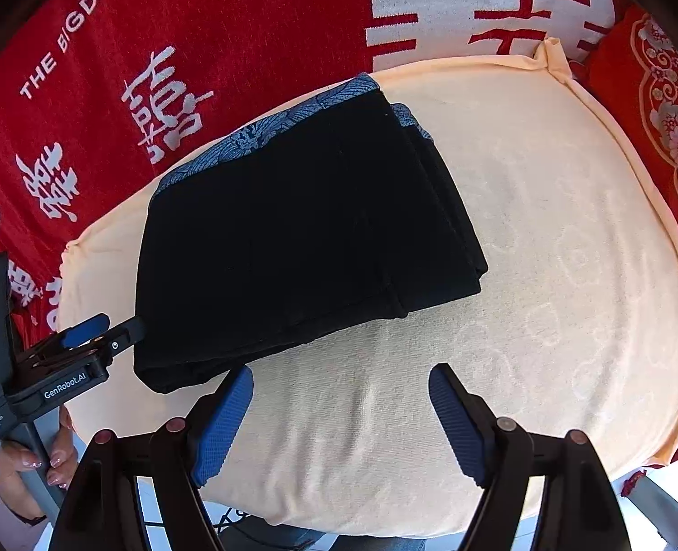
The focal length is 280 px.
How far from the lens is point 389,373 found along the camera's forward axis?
0.186 metres

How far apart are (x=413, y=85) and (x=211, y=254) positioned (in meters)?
0.270

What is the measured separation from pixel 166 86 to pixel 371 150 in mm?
253

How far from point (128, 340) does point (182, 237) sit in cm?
9.0

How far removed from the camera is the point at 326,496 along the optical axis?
0.183m

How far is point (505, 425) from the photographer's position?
0.211 ft

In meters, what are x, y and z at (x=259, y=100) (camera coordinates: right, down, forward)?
(-0.090, -0.201, 0.267)

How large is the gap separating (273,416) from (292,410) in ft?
0.065

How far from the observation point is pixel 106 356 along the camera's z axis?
5.33 inches

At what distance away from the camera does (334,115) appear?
0.180 meters

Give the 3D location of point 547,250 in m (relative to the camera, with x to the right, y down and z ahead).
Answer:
(0.159, -0.022, 0.171)

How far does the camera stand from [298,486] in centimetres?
19.0

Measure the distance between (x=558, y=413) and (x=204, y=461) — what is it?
0.226 m

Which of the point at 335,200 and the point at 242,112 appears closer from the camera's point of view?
the point at 335,200

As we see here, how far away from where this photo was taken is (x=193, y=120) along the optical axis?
0.867ft

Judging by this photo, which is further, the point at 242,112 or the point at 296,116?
the point at 242,112

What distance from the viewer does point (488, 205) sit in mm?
195

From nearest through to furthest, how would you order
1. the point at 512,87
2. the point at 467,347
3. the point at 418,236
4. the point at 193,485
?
the point at 193,485, the point at 418,236, the point at 467,347, the point at 512,87

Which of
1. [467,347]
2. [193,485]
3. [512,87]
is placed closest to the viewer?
[193,485]

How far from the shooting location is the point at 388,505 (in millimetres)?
168

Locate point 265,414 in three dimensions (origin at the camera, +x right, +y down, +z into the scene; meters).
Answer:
(-0.062, 0.115, 0.208)

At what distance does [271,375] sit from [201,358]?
0.217ft

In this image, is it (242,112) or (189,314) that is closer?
(189,314)
